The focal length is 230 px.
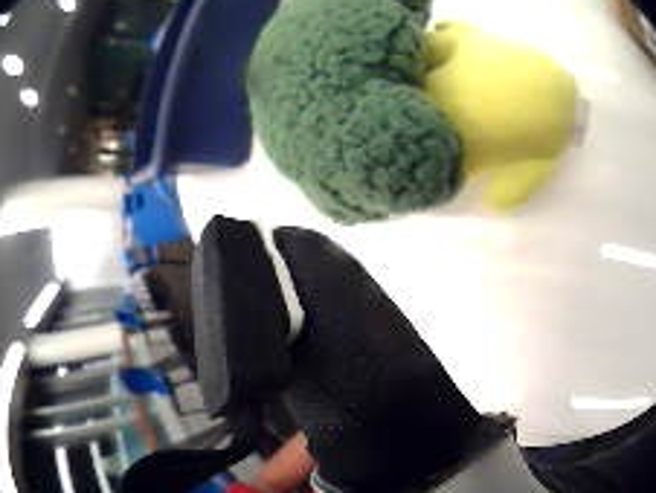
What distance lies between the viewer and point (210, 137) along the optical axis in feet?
0.605

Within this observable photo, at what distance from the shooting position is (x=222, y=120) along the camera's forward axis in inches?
7.41

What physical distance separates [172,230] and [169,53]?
574 mm

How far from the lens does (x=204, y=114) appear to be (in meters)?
0.172

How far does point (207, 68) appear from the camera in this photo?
15.6cm

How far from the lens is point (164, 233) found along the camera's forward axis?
64.3cm

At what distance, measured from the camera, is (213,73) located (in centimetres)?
16.3

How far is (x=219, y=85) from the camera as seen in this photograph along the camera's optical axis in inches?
6.79

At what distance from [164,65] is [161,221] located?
1.842 feet

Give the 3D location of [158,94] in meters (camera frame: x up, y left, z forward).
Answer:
(0.247, 0.267, 0.247)

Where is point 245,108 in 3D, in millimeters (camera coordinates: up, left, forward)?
(148, 85, 203)

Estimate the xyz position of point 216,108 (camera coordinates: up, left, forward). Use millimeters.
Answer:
(137, 107, 179)

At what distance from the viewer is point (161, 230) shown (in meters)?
0.640

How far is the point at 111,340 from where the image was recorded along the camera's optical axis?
221.0cm
